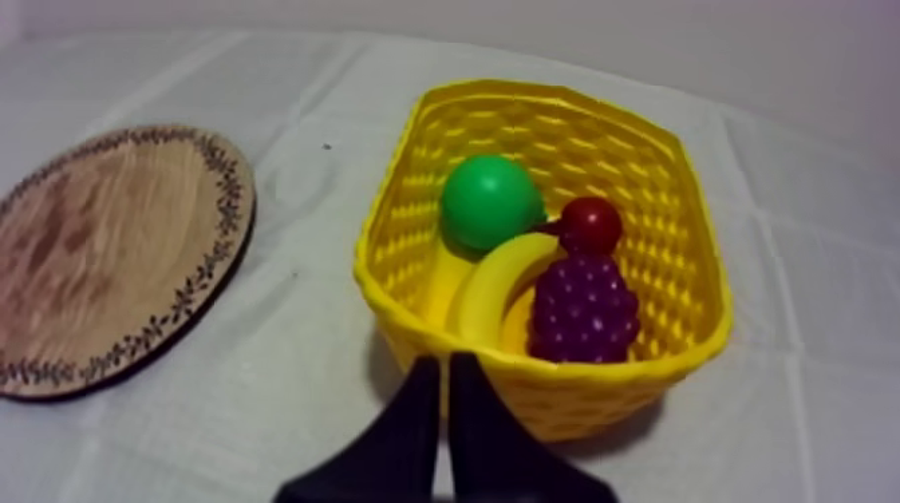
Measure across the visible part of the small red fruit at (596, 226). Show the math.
True size ~ 4.5 cm
Endpoints: (560, 226), (622, 226)
Size in pixels = 622 - 560 = 62 px
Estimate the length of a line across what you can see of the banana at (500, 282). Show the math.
True size ~ 3.4 cm
Endpoints: (476, 265), (519, 295)
Size in pixels = sqrt((519 - 476)**2 + (295 - 265)**2) = 52 px
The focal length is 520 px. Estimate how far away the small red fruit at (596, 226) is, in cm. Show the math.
Depth = focal length * true size / size in pixels = 520 * 4.5 / 62 = 37.7 cm
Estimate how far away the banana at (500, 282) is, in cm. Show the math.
Depth = focal length * true size / size in pixels = 520 * 3.4 / 52 = 34.0 cm
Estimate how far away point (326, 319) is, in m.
0.33
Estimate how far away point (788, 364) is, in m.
0.33
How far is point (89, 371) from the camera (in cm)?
26.9
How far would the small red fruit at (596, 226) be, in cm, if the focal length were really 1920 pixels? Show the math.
Depth = focal length * true size / size in pixels = 1920 * 4.5 / 62 = 139.4 cm
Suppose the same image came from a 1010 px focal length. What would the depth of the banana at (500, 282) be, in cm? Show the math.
Depth = focal length * true size / size in pixels = 1010 * 3.4 / 52 = 66.0 cm
